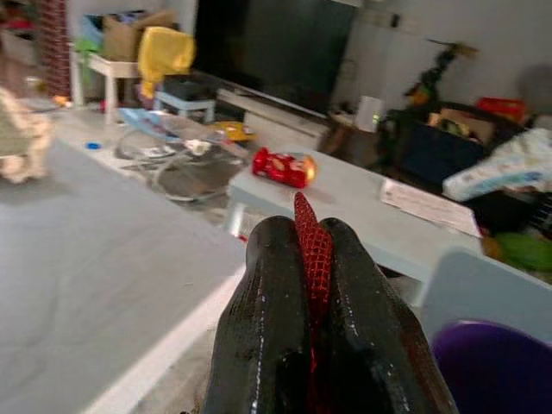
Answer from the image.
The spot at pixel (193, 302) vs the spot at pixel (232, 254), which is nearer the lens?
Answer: the spot at pixel (193, 302)
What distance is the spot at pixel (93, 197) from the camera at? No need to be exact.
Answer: 14 inches
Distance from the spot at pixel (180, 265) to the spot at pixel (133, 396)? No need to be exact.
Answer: 4 inches
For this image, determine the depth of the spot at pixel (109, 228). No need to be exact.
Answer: 13 inches
